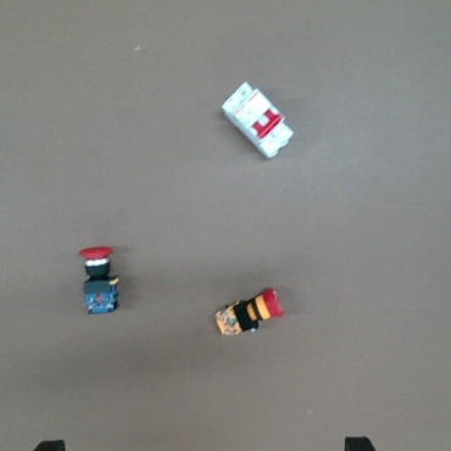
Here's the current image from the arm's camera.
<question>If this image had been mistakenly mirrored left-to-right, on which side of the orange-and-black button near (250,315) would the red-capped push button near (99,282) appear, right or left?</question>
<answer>right</answer>
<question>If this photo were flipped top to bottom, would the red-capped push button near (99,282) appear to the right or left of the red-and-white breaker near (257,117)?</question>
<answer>left</answer>
